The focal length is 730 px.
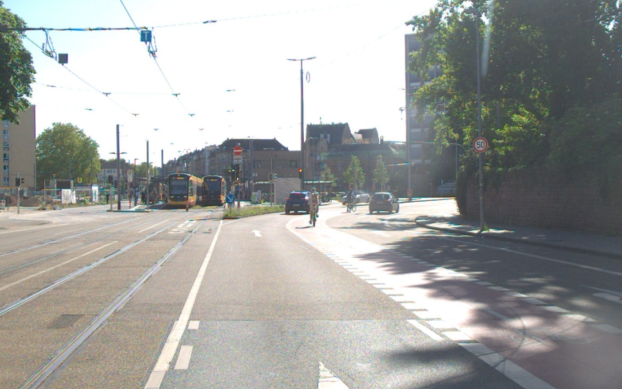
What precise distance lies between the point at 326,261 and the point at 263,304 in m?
7.06

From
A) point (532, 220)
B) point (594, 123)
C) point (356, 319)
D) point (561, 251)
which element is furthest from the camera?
point (532, 220)

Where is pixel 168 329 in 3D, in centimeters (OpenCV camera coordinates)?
(-166, 149, 846)

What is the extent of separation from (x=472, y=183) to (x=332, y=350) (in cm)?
3278

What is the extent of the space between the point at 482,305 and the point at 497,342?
262cm

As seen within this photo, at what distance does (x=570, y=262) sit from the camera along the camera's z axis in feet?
57.7

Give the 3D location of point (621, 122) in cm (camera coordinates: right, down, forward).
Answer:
(1105, -245, 2632)

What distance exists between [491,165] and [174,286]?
2936 cm

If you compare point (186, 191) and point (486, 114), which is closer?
point (486, 114)

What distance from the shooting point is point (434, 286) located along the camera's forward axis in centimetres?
1229

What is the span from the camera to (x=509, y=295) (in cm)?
1115

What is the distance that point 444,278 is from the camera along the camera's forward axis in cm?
1349

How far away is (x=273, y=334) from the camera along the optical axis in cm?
804

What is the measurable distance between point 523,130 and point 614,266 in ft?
70.6

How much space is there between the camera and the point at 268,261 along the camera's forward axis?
55.8 feet

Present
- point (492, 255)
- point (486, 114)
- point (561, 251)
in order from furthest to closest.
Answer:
point (486, 114)
point (561, 251)
point (492, 255)

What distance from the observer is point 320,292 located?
11613 mm

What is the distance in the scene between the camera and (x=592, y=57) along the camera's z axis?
3293cm

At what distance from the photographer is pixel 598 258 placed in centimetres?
1813

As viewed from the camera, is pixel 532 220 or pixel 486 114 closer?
pixel 532 220

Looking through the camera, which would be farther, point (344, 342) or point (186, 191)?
point (186, 191)

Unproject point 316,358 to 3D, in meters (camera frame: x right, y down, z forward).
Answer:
(0.05, 1.49, 6.95)

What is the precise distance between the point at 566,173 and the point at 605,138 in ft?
7.79
